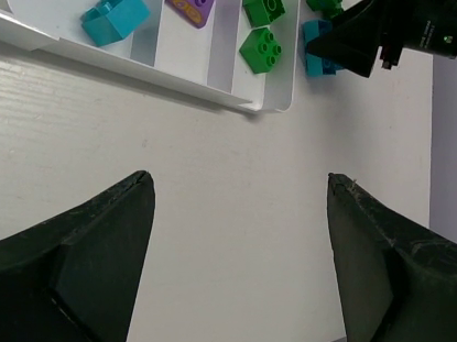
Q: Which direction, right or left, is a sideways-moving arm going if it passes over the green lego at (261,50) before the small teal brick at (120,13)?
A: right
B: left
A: B
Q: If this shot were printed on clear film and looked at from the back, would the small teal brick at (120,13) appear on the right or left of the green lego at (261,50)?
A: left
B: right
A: B
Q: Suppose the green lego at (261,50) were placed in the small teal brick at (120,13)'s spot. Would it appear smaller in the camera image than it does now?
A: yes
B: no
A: B
